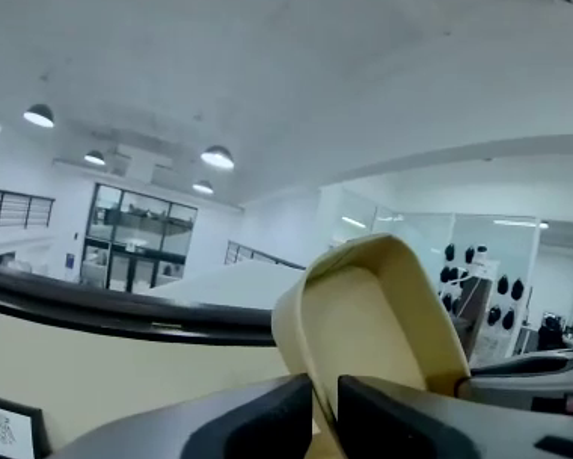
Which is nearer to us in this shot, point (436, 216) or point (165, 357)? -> point (165, 357)
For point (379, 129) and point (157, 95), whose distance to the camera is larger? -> point (157, 95)
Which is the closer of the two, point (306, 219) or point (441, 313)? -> point (441, 313)
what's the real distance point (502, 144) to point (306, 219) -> about 9 ft
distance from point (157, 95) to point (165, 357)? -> about 14 ft
